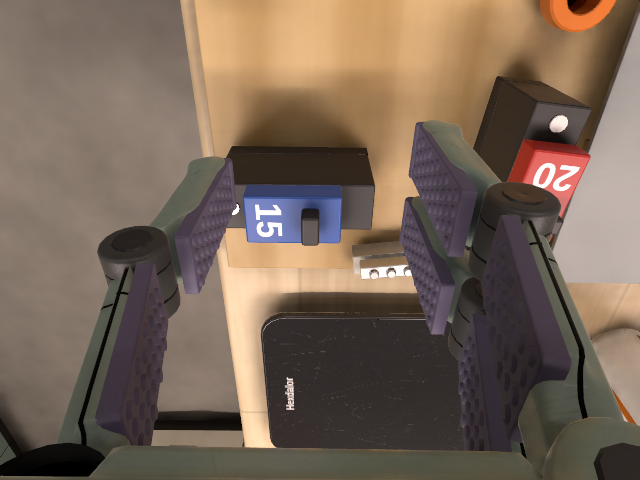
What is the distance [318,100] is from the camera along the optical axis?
22.7 centimetres

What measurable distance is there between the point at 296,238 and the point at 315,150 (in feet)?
0.200

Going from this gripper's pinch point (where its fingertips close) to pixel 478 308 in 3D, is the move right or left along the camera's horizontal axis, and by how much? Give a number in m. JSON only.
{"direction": "right", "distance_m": 0.037}

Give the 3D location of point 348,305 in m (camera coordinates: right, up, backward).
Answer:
(0.022, -0.050, -0.324)

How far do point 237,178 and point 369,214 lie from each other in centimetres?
6.6

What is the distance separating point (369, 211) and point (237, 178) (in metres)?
0.065

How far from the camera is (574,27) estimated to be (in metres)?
0.190

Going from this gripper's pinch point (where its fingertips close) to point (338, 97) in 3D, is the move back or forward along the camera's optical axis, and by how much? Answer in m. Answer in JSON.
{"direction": "forward", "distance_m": 0.096}

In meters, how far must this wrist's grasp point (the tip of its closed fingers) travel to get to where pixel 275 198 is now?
0.062

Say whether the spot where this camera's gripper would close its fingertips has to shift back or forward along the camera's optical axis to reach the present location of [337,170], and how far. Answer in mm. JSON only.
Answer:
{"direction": "forward", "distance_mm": 82}

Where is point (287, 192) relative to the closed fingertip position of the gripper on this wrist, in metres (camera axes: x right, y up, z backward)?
(-0.015, 0.012, -0.061)

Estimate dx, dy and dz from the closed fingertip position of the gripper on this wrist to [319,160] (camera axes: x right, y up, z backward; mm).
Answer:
(0, 32, -93)

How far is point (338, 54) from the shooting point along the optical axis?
21.5cm

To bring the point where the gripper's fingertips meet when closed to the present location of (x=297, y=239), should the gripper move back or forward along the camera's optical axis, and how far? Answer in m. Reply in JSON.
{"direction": "forward", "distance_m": 0.069}

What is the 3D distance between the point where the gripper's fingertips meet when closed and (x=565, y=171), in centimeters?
11.7

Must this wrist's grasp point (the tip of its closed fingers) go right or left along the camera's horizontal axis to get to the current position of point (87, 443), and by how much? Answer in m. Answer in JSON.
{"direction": "left", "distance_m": 0.033}

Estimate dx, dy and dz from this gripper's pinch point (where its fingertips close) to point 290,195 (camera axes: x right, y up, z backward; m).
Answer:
(-0.013, 0.010, -0.059)

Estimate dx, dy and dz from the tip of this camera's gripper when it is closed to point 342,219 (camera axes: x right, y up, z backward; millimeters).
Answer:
(11, 0, -78)

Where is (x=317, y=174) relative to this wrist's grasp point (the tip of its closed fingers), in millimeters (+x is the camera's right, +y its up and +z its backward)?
(-1, 22, -78)

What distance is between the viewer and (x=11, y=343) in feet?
5.117
